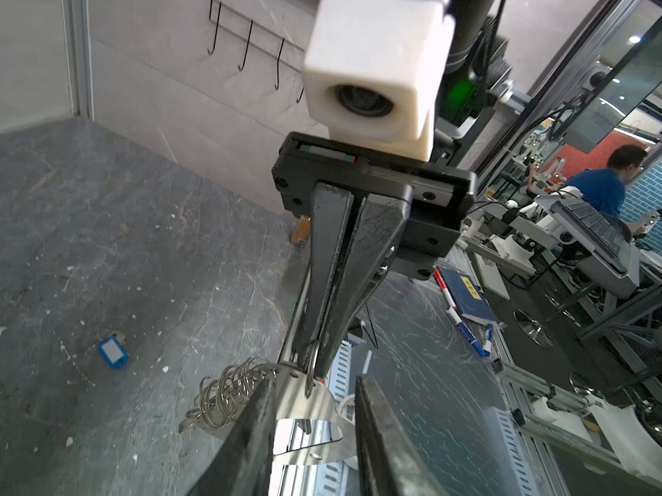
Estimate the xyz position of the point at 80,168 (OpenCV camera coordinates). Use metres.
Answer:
(-0.548, -0.161, 0.567)

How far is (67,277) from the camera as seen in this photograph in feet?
1.356

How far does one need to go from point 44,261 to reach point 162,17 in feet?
1.824

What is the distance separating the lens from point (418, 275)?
0.174m

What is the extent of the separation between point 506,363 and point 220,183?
2.892 ft

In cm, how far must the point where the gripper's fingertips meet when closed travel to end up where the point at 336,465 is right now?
39.7

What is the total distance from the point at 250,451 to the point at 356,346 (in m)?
0.533

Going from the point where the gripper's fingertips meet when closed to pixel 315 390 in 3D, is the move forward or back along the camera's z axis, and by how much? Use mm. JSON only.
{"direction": "forward", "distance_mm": 29}

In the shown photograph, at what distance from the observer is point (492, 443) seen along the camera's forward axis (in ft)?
1.837

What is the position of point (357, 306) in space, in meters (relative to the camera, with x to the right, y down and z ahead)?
(0.013, 0.028, 0.151)

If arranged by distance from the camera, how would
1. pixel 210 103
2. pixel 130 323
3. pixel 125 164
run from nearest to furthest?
1. pixel 130 323
2. pixel 125 164
3. pixel 210 103

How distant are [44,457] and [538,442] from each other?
0.817 metres

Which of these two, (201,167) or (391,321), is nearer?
(391,321)

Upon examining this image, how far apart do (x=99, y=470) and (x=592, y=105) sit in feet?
2.708

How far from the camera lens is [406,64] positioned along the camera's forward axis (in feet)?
0.203

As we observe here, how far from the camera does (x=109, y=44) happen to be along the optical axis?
0.640 metres

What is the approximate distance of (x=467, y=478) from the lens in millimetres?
489

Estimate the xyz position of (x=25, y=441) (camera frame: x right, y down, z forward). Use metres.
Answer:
(-0.327, 0.194, 0.288)

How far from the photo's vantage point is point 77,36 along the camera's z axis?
2.015 ft

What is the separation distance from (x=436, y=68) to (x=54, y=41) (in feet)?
3.054

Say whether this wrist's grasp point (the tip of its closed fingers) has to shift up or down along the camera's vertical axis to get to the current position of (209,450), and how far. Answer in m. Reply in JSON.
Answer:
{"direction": "down", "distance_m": 0.194}

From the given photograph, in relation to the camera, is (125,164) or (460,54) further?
(125,164)

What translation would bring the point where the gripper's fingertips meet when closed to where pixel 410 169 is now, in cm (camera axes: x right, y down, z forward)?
(4.4, -8.3, 4.0)

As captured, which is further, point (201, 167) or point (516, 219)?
point (201, 167)

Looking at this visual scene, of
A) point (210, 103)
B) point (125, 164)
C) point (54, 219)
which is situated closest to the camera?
point (54, 219)

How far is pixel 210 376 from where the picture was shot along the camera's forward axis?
41.5 centimetres

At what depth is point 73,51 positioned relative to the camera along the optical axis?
627 mm
